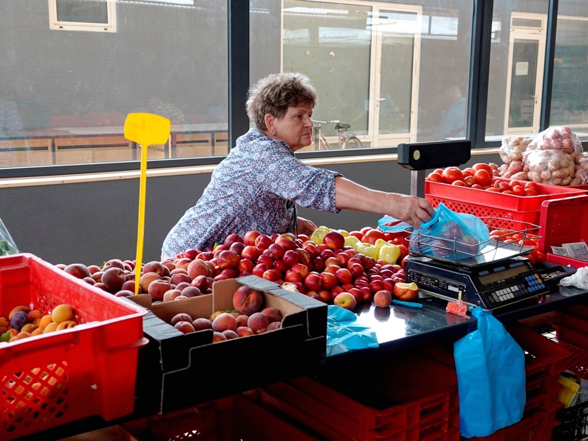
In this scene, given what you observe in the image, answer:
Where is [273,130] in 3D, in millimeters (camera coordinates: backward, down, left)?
(-2663, -361, 83)

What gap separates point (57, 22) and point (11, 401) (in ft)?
11.6

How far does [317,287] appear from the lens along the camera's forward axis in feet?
6.15

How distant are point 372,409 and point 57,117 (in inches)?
129

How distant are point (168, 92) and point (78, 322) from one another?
354 centimetres

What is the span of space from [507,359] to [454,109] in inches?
181

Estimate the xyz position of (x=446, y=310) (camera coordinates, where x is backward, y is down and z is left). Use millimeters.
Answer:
(-1927, 261, -444)

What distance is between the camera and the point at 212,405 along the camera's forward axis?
1.99 m

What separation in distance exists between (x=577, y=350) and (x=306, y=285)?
1.59 metres

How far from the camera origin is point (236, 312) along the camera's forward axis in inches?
60.7

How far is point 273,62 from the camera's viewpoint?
503 cm

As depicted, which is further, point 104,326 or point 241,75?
point 241,75

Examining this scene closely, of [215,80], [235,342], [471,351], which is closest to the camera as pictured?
[235,342]

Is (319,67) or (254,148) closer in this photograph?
(254,148)

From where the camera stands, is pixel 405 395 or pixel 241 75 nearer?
pixel 405 395

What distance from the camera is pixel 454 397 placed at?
75.2 inches

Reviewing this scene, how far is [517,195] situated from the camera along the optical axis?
2.47m

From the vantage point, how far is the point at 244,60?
15.4 ft

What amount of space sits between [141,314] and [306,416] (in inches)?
35.5

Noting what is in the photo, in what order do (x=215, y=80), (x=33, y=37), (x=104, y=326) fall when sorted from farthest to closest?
(x=215, y=80), (x=33, y=37), (x=104, y=326)

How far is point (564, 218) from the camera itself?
2.54 m

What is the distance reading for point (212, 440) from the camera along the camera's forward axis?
6.59 feet

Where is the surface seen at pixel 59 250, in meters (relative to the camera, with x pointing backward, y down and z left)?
(-4.06, 0.19, 1.45)
